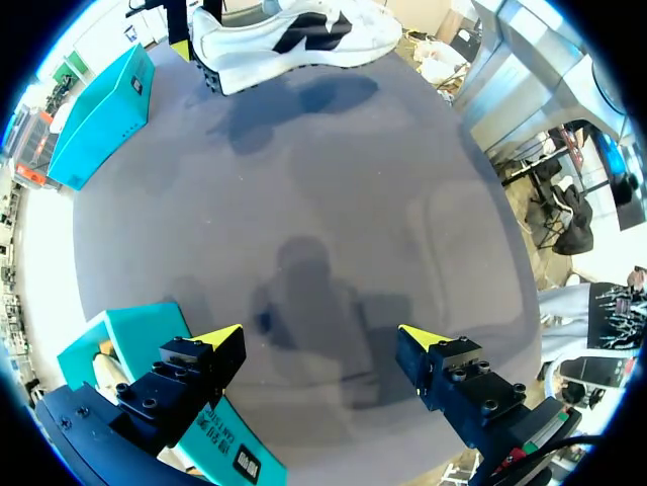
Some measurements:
Between the spot at <209, 327> and the spot at <259, 333>, what's the distance?
[a] 12.3cm [b] 7.5cm
Answer: b
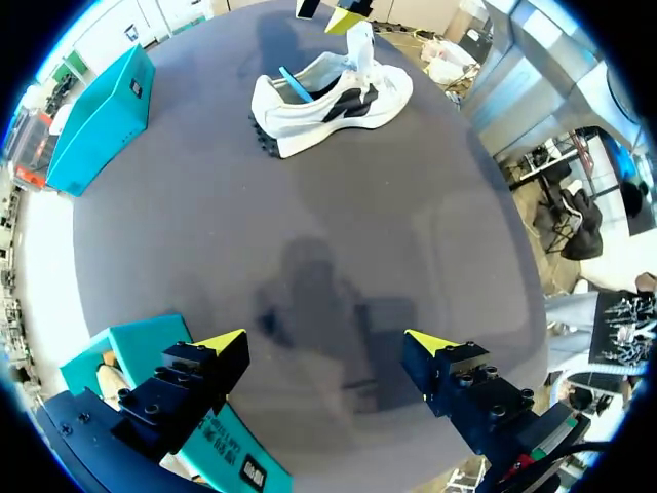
Between the spot at <164, 140> and the spot at <486, 285>, what's the distance?
[a] 178.3cm [b] 64.5cm [c] 107.2cm
Answer: b
